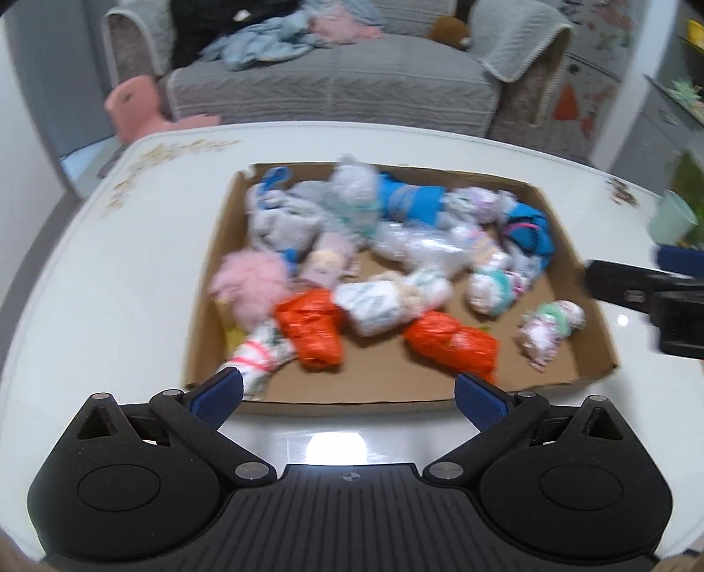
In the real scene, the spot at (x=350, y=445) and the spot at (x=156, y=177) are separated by 402mm, point to point.
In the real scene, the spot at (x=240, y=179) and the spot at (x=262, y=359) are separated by 172mm, point to point.
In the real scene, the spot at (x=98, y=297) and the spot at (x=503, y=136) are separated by 1290mm, point to point.
